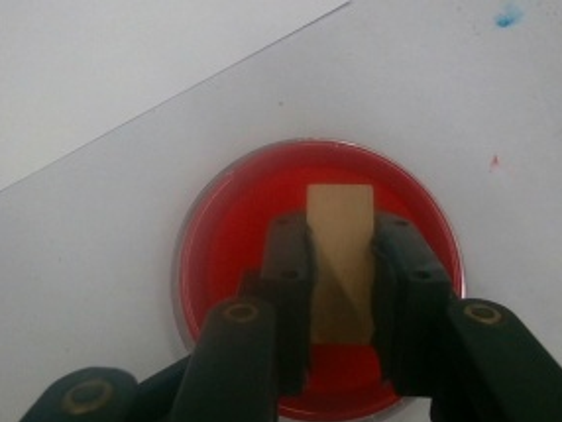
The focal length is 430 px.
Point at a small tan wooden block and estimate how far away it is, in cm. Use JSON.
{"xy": [340, 203], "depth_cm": 9.2}
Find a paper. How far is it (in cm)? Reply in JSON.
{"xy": [20, 75], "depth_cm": 13.4}
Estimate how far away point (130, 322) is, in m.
0.12
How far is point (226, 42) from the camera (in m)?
0.14
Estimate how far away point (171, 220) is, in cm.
12.7
